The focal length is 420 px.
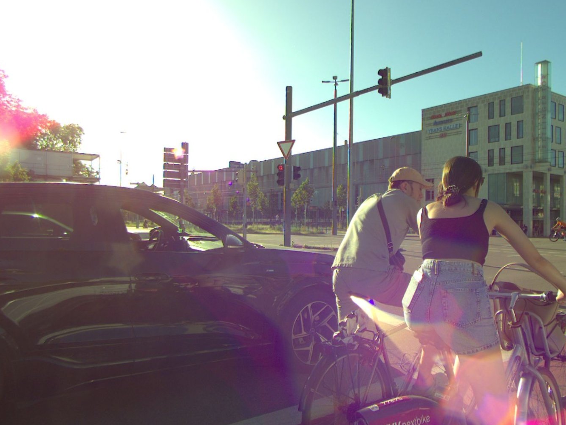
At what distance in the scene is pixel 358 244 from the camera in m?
2.53

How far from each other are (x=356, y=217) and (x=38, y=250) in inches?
82.8

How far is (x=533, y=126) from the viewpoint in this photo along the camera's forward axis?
2415 inches

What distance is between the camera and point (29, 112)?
51.9 meters

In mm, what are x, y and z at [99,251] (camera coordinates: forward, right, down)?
(3015, -1344, 275)

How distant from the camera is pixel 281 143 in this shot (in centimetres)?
1637

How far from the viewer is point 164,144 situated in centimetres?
3240

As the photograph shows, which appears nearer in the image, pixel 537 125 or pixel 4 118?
pixel 4 118

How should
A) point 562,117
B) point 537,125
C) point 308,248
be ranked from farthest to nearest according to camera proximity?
1. point 562,117
2. point 537,125
3. point 308,248

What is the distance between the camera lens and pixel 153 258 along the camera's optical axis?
15.2ft

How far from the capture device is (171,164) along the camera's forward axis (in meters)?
32.4

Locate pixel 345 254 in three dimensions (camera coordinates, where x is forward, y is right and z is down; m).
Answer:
(2.55, 0.37, 0.25)

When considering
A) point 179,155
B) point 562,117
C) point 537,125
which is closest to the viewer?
point 179,155

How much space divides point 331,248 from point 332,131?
129ft

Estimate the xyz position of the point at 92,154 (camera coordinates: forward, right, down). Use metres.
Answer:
(49.01, -22.71, -6.60)

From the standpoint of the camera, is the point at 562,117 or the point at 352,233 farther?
the point at 562,117

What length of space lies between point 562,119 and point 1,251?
266 feet

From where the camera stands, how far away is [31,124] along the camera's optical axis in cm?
6032

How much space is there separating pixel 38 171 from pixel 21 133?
18196mm

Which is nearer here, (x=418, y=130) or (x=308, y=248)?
(x=308, y=248)

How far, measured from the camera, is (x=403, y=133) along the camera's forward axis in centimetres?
7816

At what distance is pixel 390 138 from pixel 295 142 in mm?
68139

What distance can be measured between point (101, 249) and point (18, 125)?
59.1 metres
